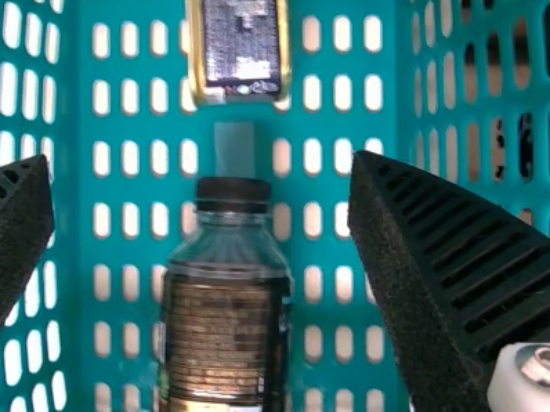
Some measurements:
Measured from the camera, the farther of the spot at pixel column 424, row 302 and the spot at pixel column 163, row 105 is the spot at pixel column 163, row 105.
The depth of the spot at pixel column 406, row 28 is 29.9 cm.
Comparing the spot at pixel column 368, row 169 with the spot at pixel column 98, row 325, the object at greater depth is the spot at pixel column 98, row 325.
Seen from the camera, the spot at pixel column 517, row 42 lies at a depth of 20.3 cm.
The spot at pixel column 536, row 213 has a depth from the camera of 19.5 cm.
